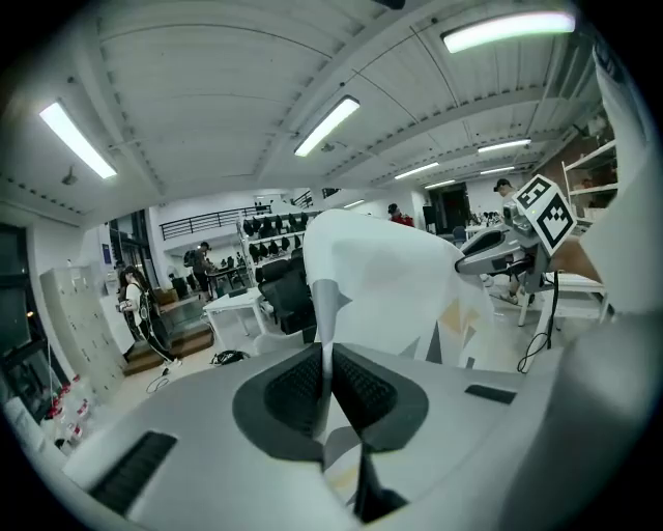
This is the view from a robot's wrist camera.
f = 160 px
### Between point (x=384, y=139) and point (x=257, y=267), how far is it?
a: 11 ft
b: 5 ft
a

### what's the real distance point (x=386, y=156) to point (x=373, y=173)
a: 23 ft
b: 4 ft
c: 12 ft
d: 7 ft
b

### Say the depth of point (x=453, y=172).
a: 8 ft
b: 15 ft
b

